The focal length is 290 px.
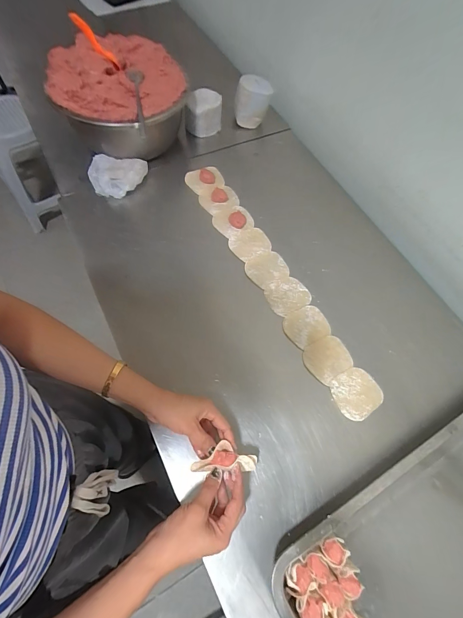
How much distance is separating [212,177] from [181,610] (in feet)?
4.376

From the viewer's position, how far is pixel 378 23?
1.897ft

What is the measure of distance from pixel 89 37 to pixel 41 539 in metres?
0.809

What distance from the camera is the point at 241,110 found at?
0.816 m

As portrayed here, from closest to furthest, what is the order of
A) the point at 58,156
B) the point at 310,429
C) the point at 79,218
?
the point at 310,429 → the point at 79,218 → the point at 58,156

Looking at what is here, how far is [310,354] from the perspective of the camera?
525mm

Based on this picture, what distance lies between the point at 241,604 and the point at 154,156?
2.648ft

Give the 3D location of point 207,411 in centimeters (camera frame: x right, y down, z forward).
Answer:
(-3.4, 14.4, 41.2)

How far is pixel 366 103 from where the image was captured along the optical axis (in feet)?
3.230

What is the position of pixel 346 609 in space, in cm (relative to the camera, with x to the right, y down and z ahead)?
(14.1, 36.8, 36.1)

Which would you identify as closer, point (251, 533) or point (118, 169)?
point (251, 533)

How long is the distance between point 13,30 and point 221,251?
3.995ft

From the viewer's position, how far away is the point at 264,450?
1.510ft

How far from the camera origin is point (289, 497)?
0.435 m

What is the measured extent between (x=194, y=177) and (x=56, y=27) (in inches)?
32.31

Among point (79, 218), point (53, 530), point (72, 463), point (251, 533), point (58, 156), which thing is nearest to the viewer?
point (53, 530)

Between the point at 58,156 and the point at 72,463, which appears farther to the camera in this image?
the point at 58,156

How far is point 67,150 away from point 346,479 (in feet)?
2.850

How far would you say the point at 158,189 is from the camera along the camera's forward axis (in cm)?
69.4

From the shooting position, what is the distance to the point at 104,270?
22.44 inches

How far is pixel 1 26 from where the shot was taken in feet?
3.428

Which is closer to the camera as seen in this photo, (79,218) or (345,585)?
(345,585)

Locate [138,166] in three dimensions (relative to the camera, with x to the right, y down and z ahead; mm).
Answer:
(-208, -319, 661)
